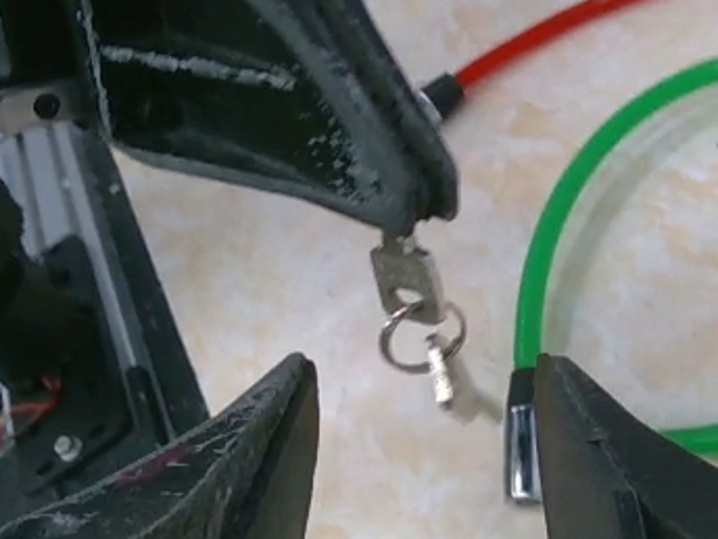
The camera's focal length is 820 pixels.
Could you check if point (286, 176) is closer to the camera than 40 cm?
yes

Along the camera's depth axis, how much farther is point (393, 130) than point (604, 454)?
6.1 cm

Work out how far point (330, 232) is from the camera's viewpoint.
49.8 cm

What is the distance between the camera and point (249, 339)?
47.7 cm

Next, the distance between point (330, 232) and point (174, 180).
16.6 cm

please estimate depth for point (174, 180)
60.9 cm

